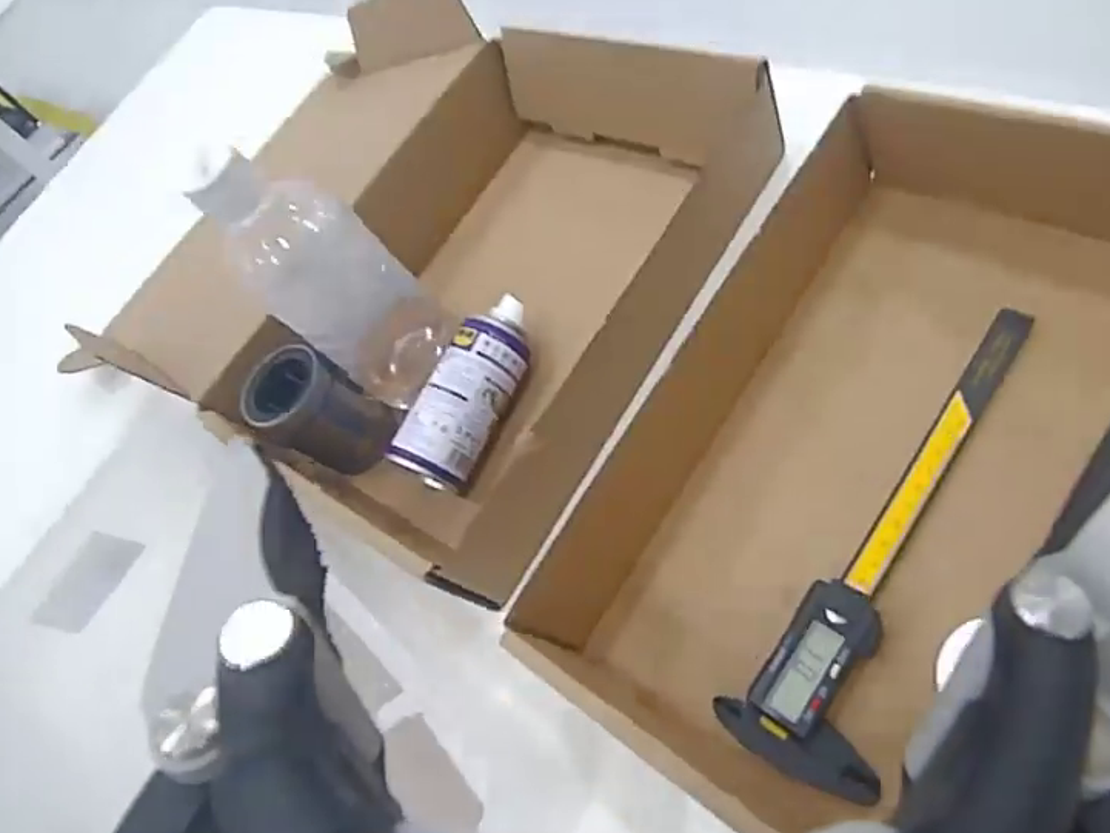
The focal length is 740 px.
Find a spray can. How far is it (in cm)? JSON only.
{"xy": [464, 401], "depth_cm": 39.4}
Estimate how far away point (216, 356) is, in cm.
44.6
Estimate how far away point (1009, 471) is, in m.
0.326
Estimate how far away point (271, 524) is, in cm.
9.4
